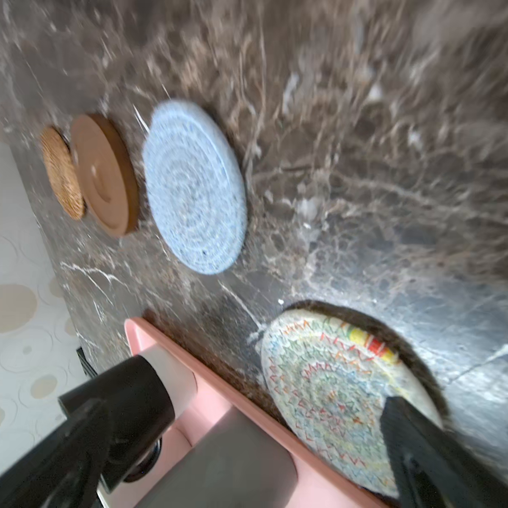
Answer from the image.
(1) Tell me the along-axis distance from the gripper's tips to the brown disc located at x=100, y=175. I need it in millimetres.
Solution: approximately 221 mm
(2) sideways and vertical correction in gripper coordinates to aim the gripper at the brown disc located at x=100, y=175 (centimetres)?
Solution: left: 13.9 cm, up: 2.5 cm
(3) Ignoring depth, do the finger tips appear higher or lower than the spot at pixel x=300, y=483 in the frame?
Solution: higher
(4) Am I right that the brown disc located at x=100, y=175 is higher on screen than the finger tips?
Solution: yes
